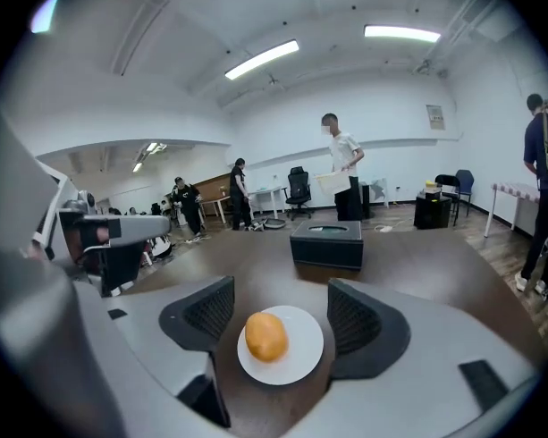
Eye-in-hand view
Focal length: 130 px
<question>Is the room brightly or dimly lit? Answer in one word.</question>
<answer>Brightly</answer>
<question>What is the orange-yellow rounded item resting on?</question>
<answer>It is resting on a white plate.</answer>
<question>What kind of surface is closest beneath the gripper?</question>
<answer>A brown tabletop</answer>
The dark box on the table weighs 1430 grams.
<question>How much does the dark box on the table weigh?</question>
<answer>The dark box on the table weighs 1430 grams.</answer>
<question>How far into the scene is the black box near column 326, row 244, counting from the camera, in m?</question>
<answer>0.36m</answer>
